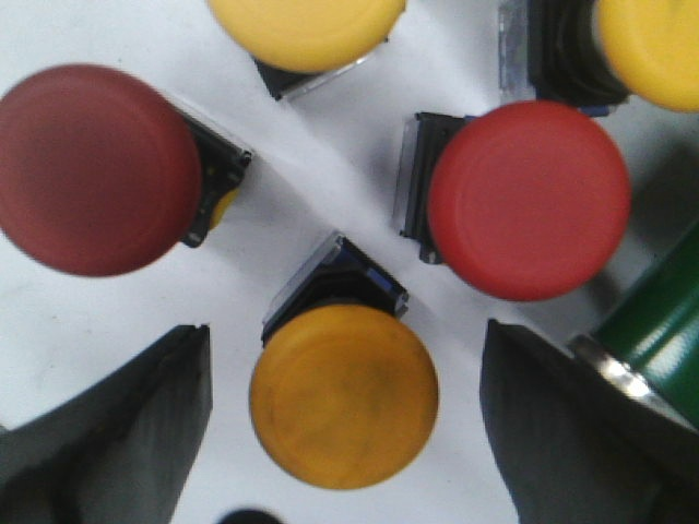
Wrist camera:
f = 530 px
Is the width of the red button at [530, 204] too great for fingers that open to 2 centimetres? Return a boolean. true
What horizontal direction, left or right, takes the yellow push button at [649, 37] to the red button at [530, 204] in this picture? left
On screen, relative to the red button at [530, 204], is the yellow push button at [649, 37] up or down? up
